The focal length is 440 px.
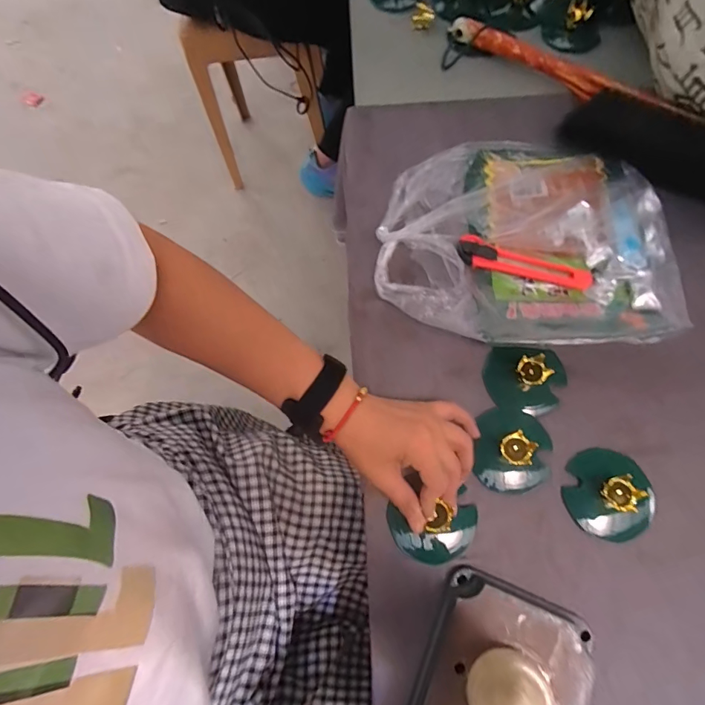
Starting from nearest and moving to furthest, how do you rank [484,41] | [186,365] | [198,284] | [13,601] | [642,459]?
1. [13,601]
2. [198,284]
3. [642,459]
4. [484,41]
5. [186,365]

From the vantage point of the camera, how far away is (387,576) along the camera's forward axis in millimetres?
373

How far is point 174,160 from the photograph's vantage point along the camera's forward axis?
1463mm

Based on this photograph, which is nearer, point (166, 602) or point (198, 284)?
point (166, 602)

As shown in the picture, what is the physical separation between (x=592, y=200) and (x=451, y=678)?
0.443 metres

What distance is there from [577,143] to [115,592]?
1.939 ft

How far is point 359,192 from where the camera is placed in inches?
19.84

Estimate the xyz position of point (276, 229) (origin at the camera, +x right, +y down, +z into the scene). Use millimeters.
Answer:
(-230, -374, 1331)

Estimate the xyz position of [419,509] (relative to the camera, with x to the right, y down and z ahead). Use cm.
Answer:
(5.4, 12.7, 35.2)

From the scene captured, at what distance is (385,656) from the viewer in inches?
13.50

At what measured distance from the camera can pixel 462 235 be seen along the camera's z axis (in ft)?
1.553

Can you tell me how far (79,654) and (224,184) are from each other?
1411 mm

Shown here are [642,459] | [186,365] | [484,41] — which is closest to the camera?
[642,459]

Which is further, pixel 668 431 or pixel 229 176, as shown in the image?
pixel 229 176

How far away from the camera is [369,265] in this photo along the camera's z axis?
18.23 inches

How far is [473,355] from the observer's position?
0.435 m

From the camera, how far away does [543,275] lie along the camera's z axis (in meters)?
0.448

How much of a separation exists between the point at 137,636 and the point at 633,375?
1.461ft

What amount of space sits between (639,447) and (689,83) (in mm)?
367

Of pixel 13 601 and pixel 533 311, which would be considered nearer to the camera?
pixel 13 601

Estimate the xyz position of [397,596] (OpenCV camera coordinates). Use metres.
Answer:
(0.038, 0.204, 0.364)

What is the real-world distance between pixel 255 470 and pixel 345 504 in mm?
111

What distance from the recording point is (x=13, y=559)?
0.579 feet
